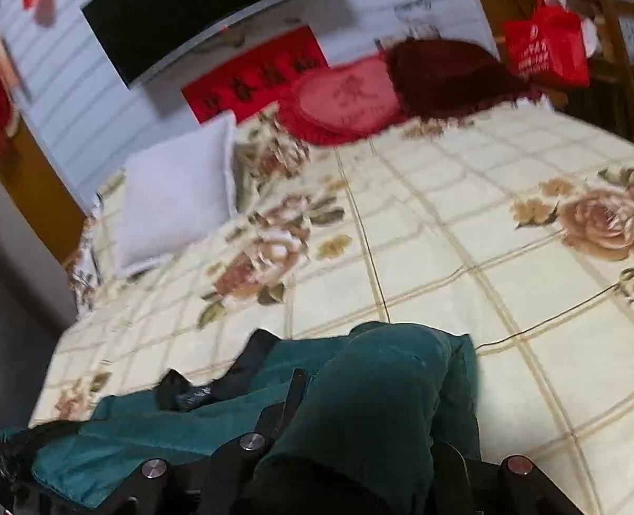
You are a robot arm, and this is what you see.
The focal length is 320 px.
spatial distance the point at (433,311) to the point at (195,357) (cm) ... 30.9
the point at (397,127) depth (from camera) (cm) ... 85.5
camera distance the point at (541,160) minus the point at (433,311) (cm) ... 11.3
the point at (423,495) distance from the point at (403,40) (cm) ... 119.1
